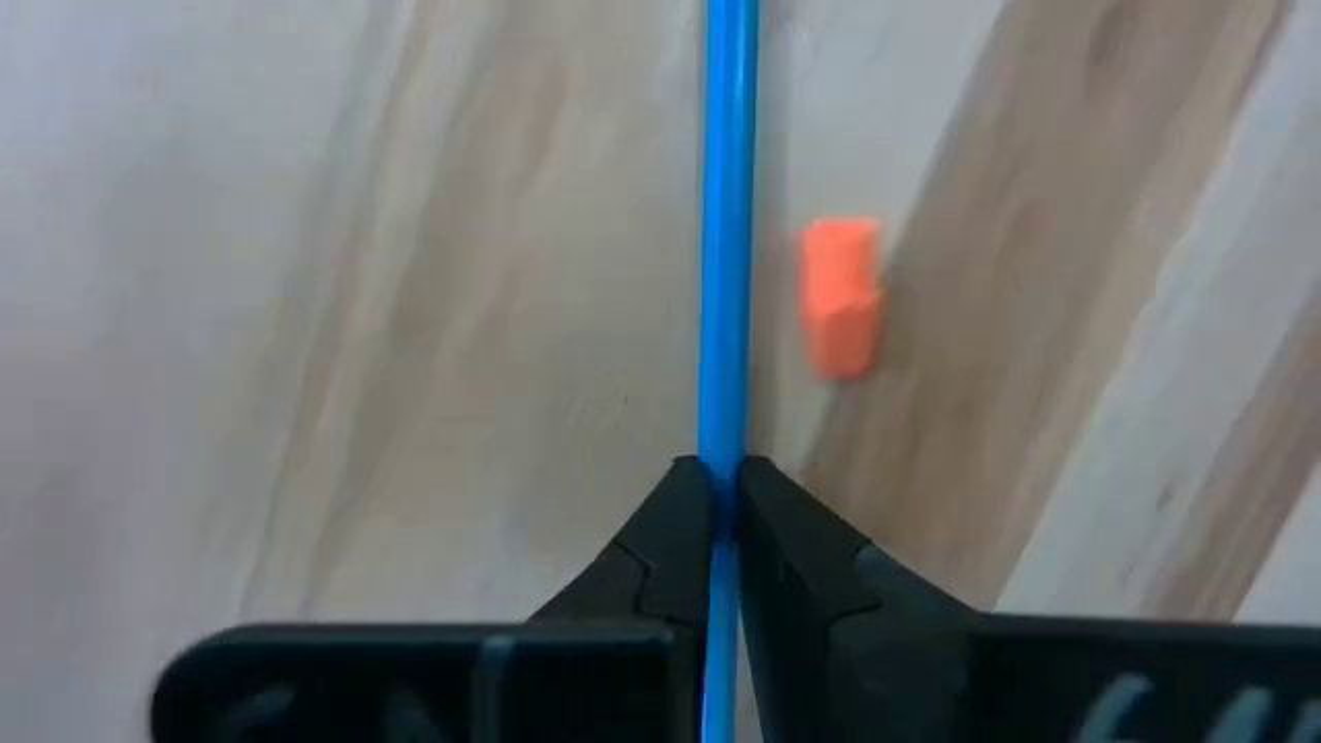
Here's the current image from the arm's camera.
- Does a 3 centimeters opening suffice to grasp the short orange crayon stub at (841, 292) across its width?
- yep
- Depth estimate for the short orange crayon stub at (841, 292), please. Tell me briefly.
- Somewhere near 11 centimeters.
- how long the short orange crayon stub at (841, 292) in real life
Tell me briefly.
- Approximately 3 centimeters.
